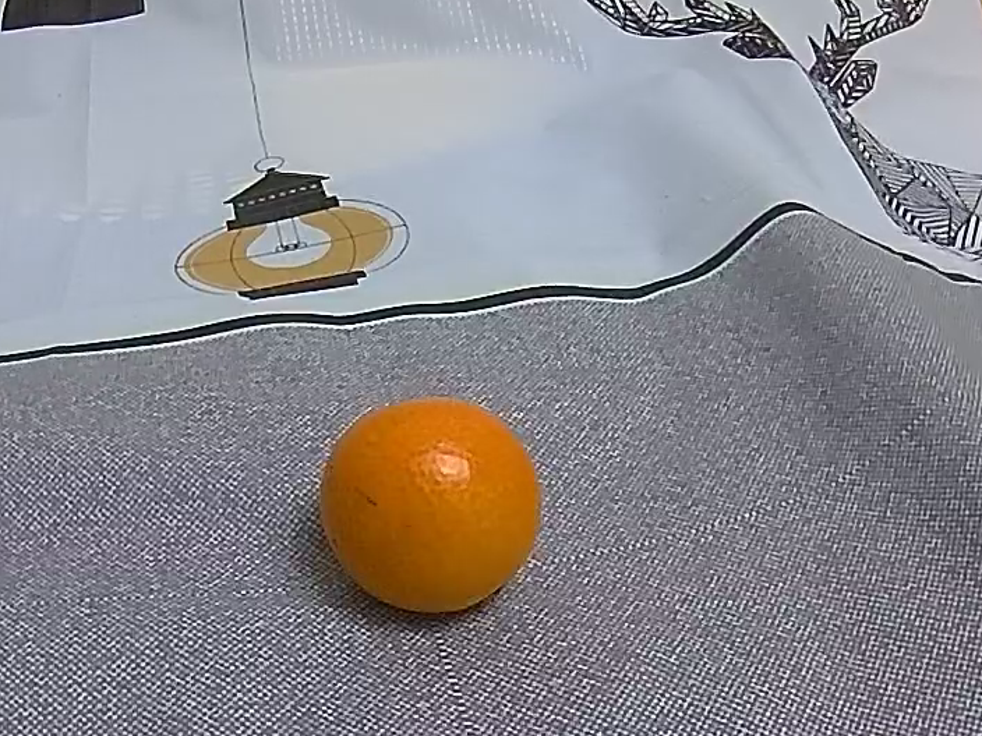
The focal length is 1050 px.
**will need to grip the orange, how wide is it
Give it in m. No need to be exact.**
0.04 meters

